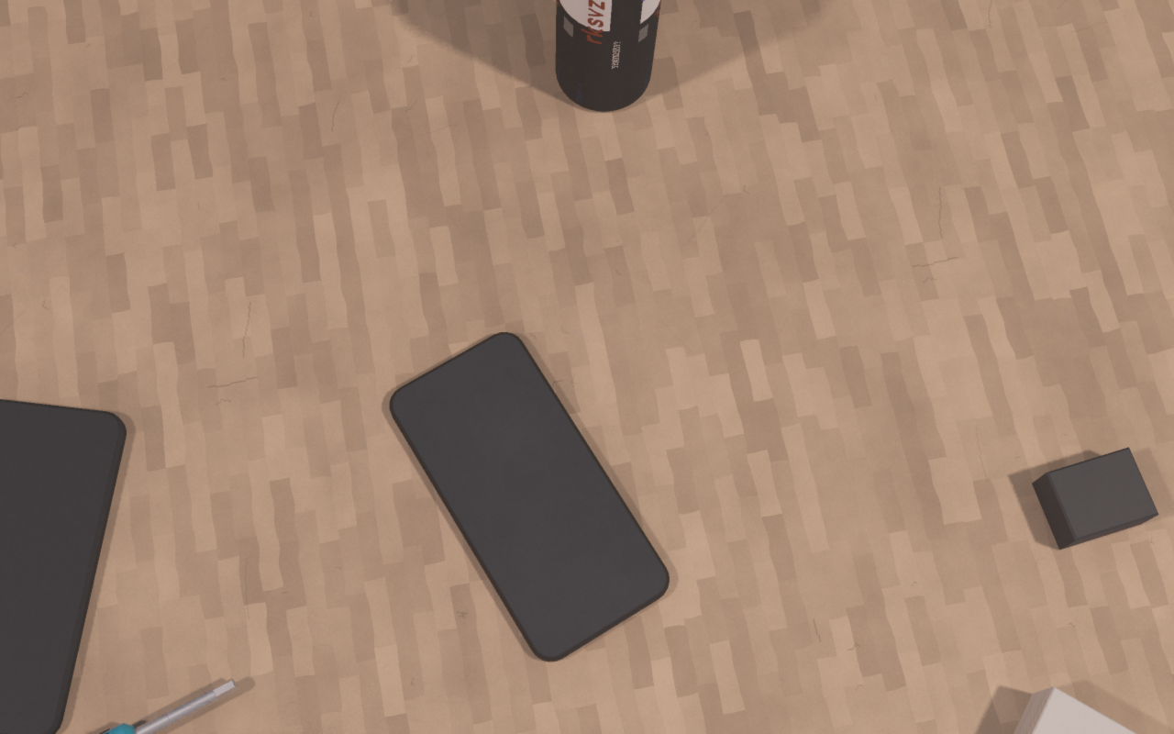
camera range to the block located at x=1094, y=498:
70 centimeters
point-to-point distance the surface at x=792, y=89–the block located at x=1094, y=498:
27 centimeters
the surface at x=543, y=656 to the phone located at x=529, y=496 straight line:
8 centimeters
further back: the surface at x=902, y=216 or the surface at x=1051, y=688:
The surface at x=902, y=216
